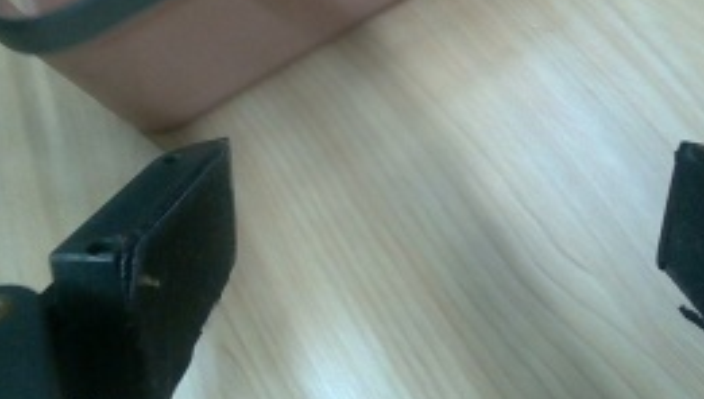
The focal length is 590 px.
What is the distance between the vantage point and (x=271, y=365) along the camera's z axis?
0.225 metres

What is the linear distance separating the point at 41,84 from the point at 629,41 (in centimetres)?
29.5

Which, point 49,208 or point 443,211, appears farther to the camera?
point 49,208

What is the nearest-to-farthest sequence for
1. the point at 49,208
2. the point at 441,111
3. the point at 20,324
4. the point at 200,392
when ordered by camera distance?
1. the point at 20,324
2. the point at 200,392
3. the point at 441,111
4. the point at 49,208

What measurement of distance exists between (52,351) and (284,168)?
19.8cm

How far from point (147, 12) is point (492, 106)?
0.464 feet

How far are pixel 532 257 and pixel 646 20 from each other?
120 mm

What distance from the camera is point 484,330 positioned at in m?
0.209

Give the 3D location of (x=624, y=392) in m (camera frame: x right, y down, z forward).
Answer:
(0.089, 0.062, 0.190)

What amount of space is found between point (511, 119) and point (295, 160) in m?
0.094

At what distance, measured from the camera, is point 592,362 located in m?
0.196

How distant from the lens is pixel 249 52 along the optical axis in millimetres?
259

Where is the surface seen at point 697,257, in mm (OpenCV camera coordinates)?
(52, 9, 86)

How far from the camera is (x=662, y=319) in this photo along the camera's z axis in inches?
7.68

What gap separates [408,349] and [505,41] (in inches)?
5.52

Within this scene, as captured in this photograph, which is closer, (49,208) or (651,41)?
(651,41)

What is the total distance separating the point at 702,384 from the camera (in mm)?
185

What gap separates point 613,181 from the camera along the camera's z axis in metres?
0.218

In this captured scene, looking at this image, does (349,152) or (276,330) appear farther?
(349,152)

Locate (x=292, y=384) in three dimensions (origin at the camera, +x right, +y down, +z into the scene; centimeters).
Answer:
(-2.1, 6.6, 22.0)

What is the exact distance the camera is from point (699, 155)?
3.33 inches

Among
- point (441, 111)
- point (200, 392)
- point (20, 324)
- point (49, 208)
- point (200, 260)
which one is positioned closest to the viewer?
point (20, 324)

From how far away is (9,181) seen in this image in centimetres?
29.4
